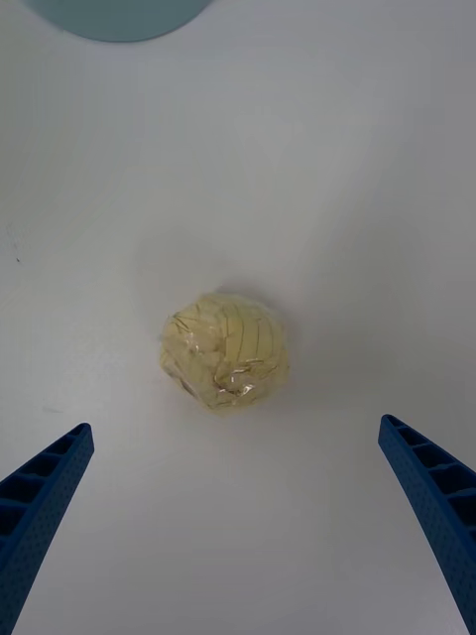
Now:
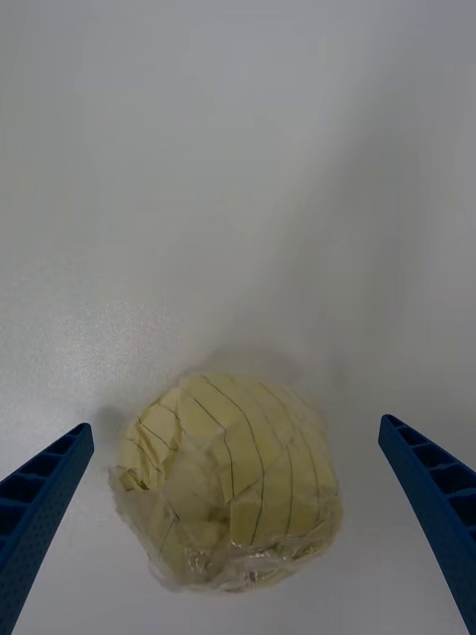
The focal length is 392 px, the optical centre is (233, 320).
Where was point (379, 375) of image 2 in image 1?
[321, 307]
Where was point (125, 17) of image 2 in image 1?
[167, 91]
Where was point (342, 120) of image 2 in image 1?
[297, 151]
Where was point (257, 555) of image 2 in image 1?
[240, 372]
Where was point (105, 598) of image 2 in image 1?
[146, 447]
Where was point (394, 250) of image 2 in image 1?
[330, 230]
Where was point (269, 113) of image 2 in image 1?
[252, 147]
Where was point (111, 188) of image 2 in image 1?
[156, 190]
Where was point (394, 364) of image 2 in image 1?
[331, 300]
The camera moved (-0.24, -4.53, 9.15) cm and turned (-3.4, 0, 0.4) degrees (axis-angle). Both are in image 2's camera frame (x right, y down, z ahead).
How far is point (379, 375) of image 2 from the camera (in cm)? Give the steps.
Match in image 1: (321, 307)
Lens distortion: small
Corrected for the turn = (321, 307) rotated by (3.4, 0, -0.4) degrees = (321, 283)
Shift in y = 283 - 375 = -92 px
Pixels from centre = 283 - 320 = -37 px
Depth = (focal length * move down - pixels from centre * move ahead) / shift = (392 * (-4.53) - (-37) * 9.15) / (-92) = (-1775.76 - (-338.55)) / (-92) = -1437.21 / (-92) = 15.6 cm
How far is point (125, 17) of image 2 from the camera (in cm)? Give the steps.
Match in image 1: (167, 91)
Lens distortion: too large to triangulate
Depth: about 14.6 cm
